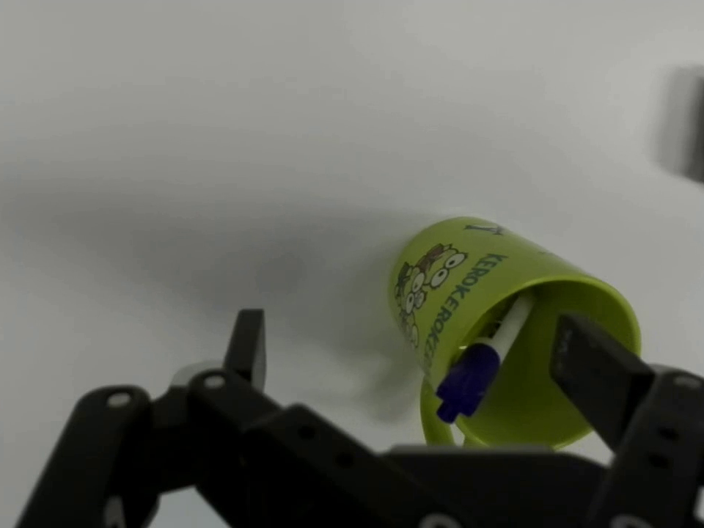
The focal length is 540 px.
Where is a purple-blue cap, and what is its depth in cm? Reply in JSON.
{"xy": [463, 387], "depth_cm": 19.9}
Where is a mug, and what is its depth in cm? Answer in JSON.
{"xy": [470, 265], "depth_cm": 23.8}
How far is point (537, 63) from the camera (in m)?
0.27
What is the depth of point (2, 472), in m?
0.31
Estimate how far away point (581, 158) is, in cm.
29.3
